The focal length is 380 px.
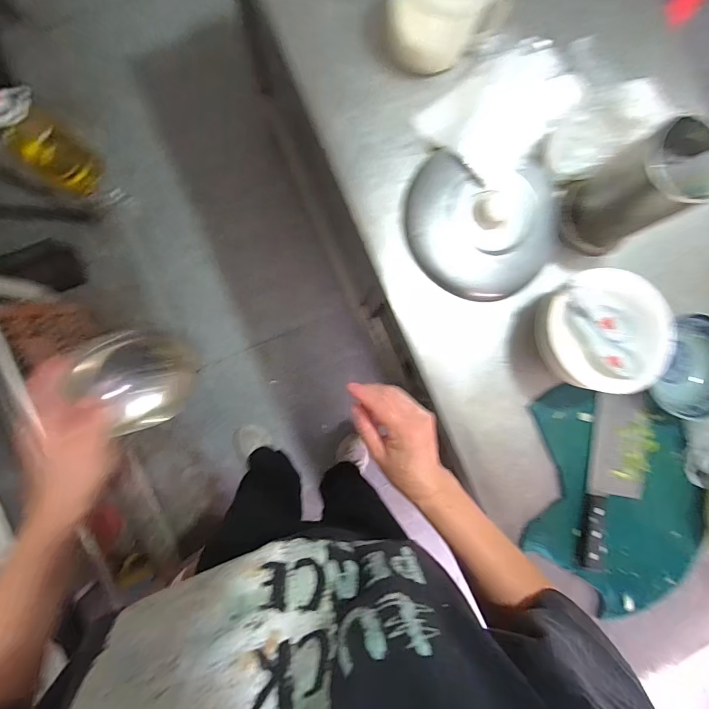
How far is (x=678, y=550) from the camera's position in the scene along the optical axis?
52.5 cm

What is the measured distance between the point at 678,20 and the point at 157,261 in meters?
1.94

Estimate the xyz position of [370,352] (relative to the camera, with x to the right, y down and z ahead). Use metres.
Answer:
(0.050, -0.004, 1.126)

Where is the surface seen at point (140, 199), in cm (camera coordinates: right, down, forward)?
(-69.3, -50.3, 129.1)

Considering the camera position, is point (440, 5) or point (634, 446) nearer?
point (440, 5)

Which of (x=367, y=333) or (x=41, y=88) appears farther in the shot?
(x=41, y=88)

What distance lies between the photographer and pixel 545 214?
51.1 centimetres

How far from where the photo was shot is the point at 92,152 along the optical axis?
4.000ft

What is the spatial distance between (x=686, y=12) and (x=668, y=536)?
1.77m

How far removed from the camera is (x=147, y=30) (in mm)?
1387

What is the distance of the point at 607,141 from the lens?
495 mm

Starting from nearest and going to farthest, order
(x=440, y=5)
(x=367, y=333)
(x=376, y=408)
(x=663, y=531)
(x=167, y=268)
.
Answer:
(x=376, y=408), (x=440, y=5), (x=663, y=531), (x=367, y=333), (x=167, y=268)

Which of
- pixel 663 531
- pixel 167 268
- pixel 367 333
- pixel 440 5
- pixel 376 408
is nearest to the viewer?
pixel 376 408

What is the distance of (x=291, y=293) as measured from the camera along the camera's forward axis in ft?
4.12

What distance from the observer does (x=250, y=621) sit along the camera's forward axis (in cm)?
23.9

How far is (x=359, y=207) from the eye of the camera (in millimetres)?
531

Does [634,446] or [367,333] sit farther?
[367,333]

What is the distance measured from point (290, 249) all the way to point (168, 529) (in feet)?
3.04

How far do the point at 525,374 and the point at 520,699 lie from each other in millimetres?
404

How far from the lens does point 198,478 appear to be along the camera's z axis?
1236 millimetres

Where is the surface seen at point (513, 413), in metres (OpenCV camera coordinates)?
(0.225, 0.084, 0.531)

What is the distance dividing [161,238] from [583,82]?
3.871 feet

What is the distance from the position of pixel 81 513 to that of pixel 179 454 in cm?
91.7
